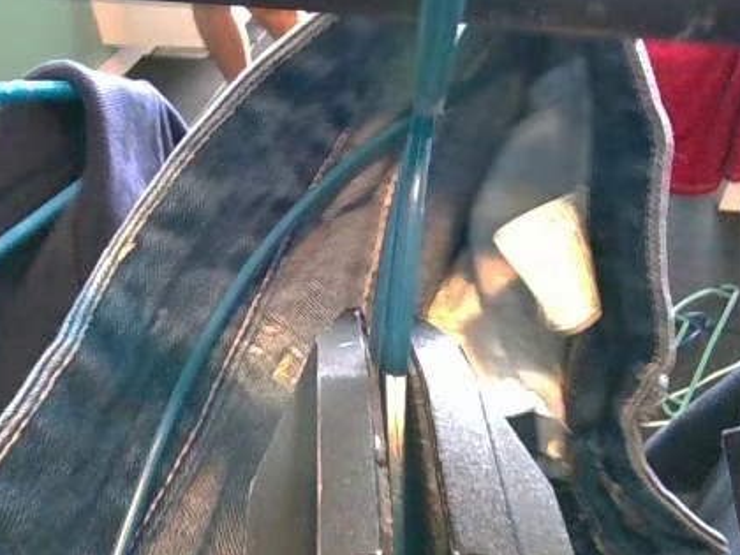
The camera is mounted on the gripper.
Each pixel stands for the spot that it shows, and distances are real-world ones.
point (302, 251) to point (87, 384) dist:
4.8 cm
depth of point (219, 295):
13.4 cm
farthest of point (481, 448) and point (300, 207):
point (300, 207)
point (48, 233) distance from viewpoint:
20.7 cm
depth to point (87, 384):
13.0 cm
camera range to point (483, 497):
7.0 cm
